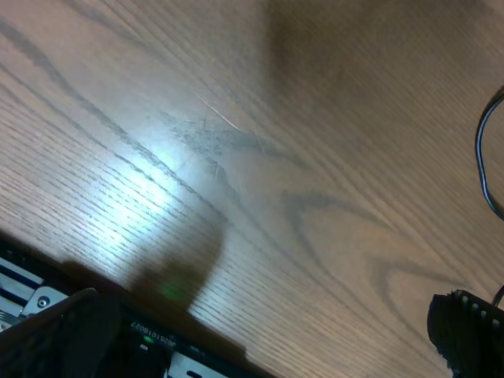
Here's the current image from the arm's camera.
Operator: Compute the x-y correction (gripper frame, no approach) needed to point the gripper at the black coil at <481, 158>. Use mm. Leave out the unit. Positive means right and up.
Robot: [185, -36]
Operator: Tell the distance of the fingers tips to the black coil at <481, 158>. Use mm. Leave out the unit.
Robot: 286
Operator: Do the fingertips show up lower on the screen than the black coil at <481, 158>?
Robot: yes
